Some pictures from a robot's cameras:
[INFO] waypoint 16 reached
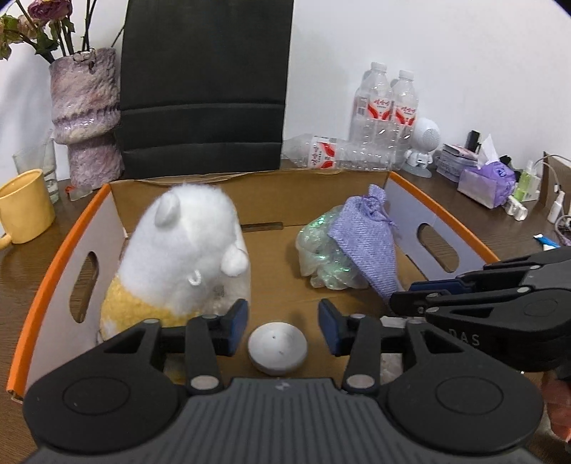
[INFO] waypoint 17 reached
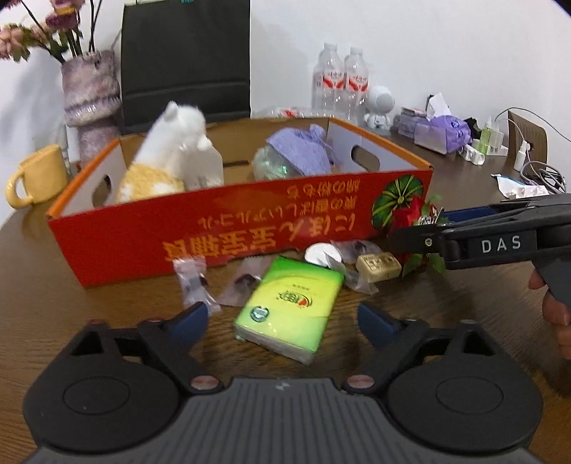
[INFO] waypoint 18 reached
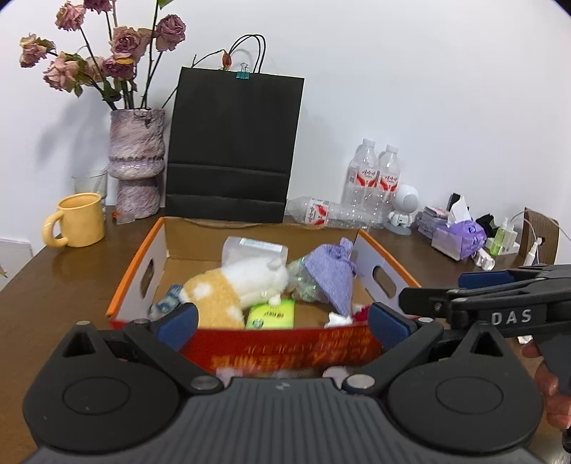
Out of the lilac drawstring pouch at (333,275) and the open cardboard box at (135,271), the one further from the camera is the lilac drawstring pouch.
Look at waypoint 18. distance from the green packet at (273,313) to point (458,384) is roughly 0.24 metres
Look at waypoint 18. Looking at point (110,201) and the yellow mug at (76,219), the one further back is point (110,201).
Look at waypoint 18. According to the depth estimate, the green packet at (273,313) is 0.28 metres from the camera.
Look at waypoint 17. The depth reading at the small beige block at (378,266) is 0.20 metres.
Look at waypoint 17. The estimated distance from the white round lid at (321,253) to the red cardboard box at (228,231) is 0.07 metres.
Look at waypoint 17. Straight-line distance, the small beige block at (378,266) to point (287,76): 0.55 metres.
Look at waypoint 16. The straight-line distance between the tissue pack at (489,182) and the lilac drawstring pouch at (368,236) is 0.41 metres.
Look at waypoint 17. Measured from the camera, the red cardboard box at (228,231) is 0.19 metres away.
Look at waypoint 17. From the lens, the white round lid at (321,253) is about 0.20 metres away.
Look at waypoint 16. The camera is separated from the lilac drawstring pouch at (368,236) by 0.21 metres.
